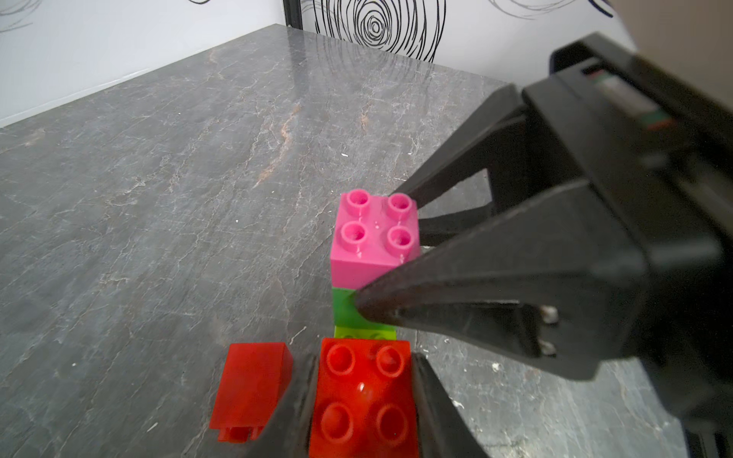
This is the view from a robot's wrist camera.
Robot self-check: advance 9mm in gripper direction; still short of the lime brick at column 365, row 331? yes
Please say distance from gripper finger tip until the red brick at column 363, row 401. Roughly is fine. The distance separating the red brick at column 363, row 401 from the fingertips is 15mm.
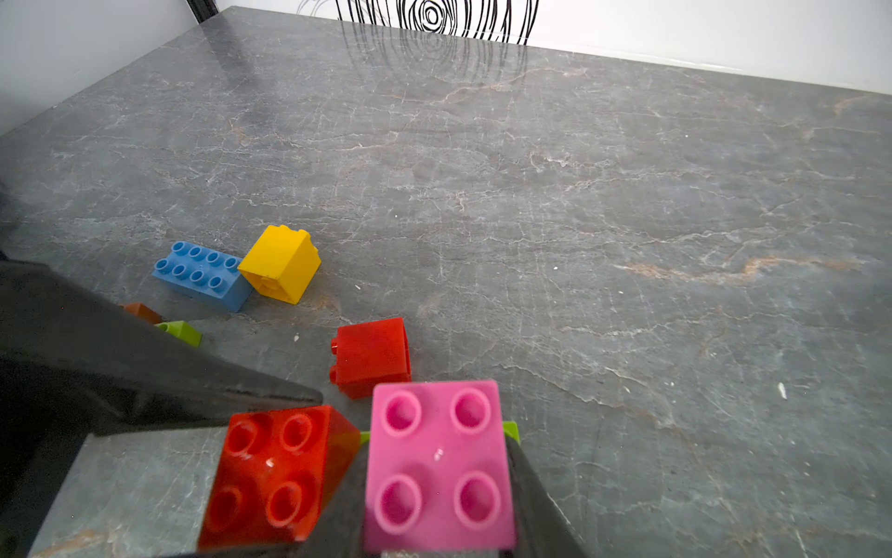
Please say distance from gripper finger tip until the pink brick at column 437, row 464. Roughly is fine. The distance separating the pink brick at column 437, row 464 from the fingertips is 29mm.
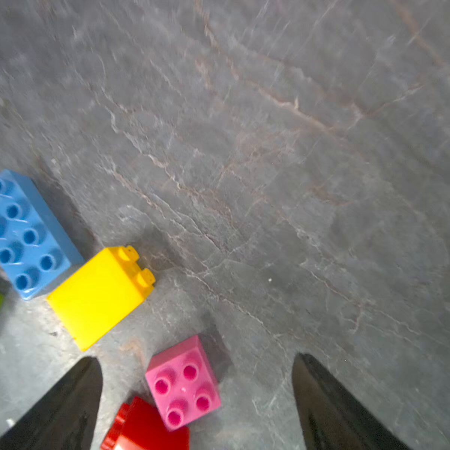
Please say distance from gripper finger tip until the long blue brick at column 19, row 233. Roughly is fine. The distance separating the long blue brick at column 19, row 233 from the fingertips is 117mm.
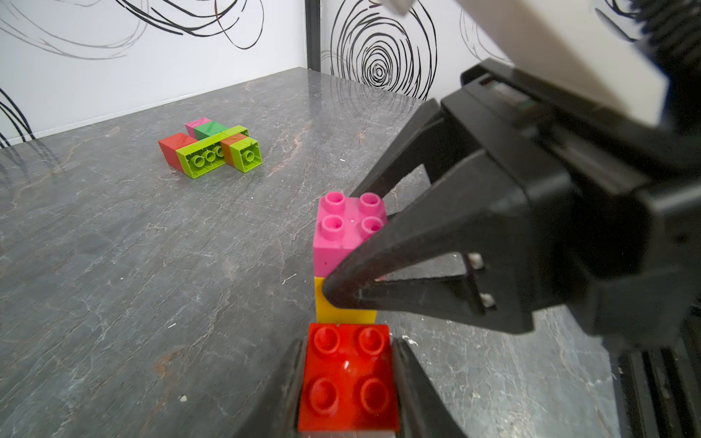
Please say distance from gripper finger tip until the red brick at column 347, row 364. Roughly is fine. The distance separating the red brick at column 347, row 364 from the fingertips is 9mm.
